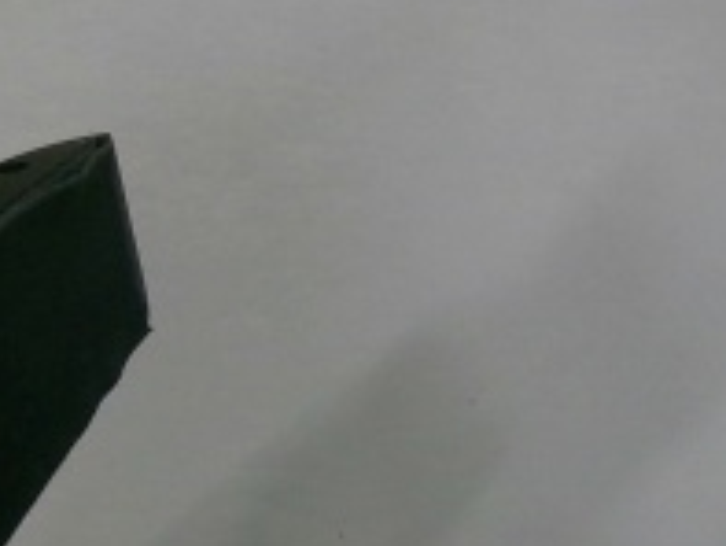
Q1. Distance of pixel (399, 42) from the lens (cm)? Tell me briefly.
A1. In this image, the depth of pixel (399, 42) is roughly 17.9 cm.

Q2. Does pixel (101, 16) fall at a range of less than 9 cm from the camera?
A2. no

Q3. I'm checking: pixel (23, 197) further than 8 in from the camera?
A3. no

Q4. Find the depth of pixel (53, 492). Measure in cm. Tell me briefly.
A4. From where the picture was taken, pixel (53, 492) is about 14.4 cm away.

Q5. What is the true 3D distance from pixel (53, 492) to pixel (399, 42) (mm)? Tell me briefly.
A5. Measured point to point, pixel (53, 492) and pixel (399, 42) are 112 mm apart.

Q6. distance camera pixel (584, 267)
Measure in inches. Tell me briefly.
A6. In camera coordinates, pixel (584, 267) has a depth of 6.1 in.

